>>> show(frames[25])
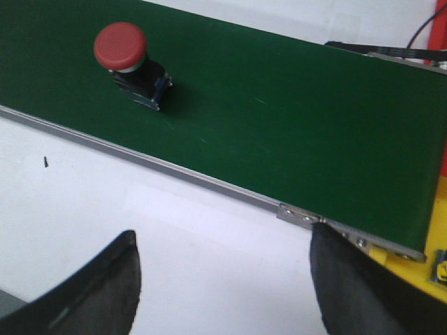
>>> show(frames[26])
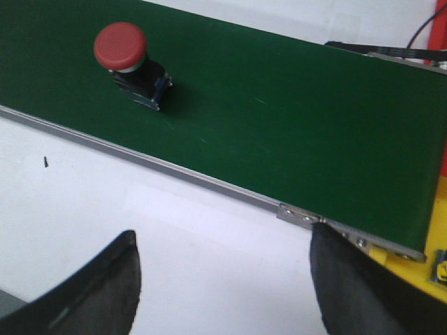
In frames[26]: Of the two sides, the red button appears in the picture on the left.
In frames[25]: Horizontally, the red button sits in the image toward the left.
